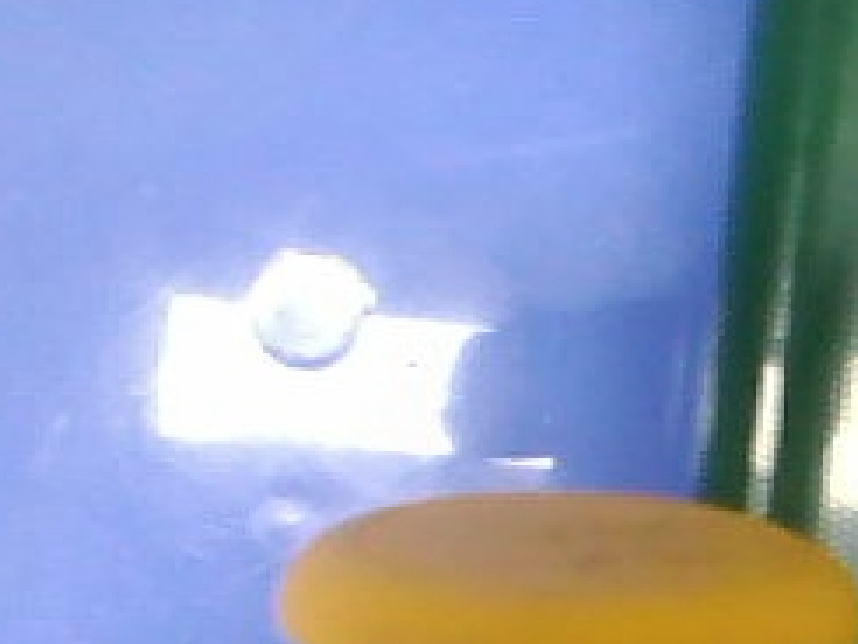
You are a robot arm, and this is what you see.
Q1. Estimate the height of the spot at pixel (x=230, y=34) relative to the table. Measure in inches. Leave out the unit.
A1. 0.0

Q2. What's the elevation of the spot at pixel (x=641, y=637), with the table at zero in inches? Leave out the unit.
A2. 4.7

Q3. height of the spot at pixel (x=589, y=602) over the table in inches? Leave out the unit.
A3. 4.7

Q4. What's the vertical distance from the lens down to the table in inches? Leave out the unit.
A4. 9.0

